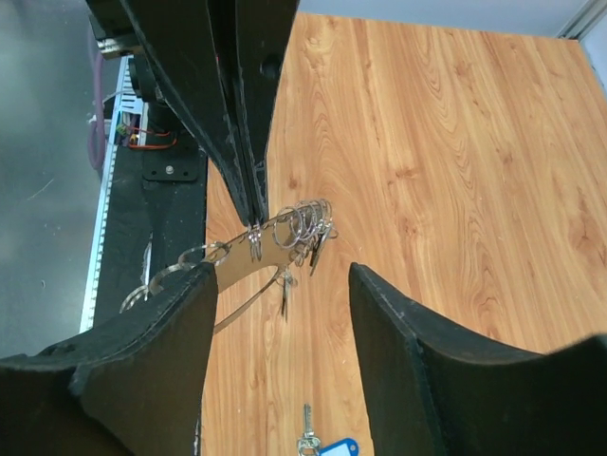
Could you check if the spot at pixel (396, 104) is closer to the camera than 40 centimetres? nope
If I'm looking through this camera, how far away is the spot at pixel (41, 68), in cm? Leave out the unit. 55.5
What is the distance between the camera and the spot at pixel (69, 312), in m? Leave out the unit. 0.432
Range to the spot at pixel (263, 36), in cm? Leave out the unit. 12.2
